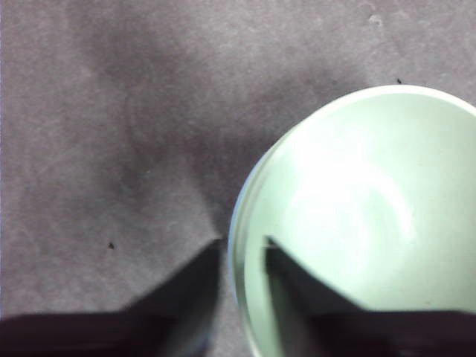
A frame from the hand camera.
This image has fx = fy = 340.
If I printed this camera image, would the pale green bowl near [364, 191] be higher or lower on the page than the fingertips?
Higher
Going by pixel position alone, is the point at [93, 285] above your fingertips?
No
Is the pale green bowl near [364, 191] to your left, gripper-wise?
No
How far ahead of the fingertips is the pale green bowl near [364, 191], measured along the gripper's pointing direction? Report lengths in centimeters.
7.7 cm
